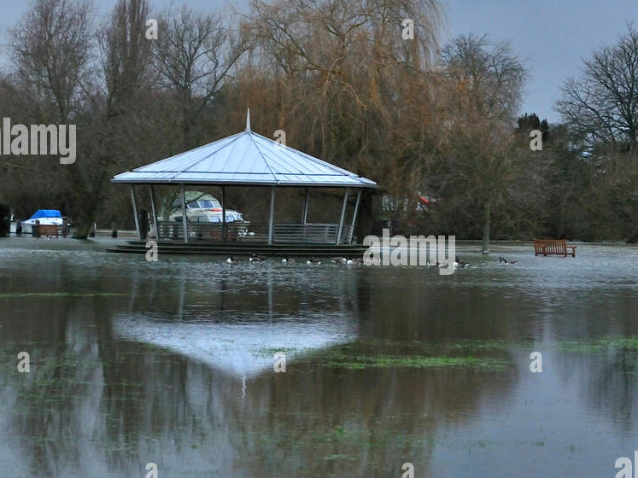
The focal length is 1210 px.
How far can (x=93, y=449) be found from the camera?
919 cm

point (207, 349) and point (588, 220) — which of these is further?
point (588, 220)

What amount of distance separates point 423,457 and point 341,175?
34.5m

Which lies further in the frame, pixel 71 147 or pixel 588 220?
pixel 588 220

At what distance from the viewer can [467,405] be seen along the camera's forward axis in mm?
11329

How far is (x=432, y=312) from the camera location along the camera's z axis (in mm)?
21372

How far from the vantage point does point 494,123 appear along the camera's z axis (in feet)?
177

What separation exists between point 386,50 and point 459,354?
33566 mm

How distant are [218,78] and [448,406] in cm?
5720

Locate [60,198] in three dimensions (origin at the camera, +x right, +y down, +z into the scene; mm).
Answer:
(-14643, -2274, 70078)

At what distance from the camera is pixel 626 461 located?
8.83 meters

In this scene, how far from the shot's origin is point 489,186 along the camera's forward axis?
54.3 meters

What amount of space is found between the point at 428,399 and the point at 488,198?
138 ft

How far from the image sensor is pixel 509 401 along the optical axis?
1162 cm

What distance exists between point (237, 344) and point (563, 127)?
2500 inches

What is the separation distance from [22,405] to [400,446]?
369cm

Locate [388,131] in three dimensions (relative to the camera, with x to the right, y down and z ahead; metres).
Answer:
(2.72, -4.20, 47.50)

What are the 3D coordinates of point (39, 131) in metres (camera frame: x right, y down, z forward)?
(-13.32, -5.10, 59.31)

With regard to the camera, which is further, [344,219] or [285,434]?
[344,219]

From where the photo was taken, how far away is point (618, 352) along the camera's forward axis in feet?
51.3

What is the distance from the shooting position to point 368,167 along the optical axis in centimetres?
4822

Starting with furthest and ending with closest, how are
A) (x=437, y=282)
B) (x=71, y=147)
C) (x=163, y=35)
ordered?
1. (x=163, y=35)
2. (x=71, y=147)
3. (x=437, y=282)

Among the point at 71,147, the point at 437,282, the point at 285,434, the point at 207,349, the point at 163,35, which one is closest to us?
the point at 285,434
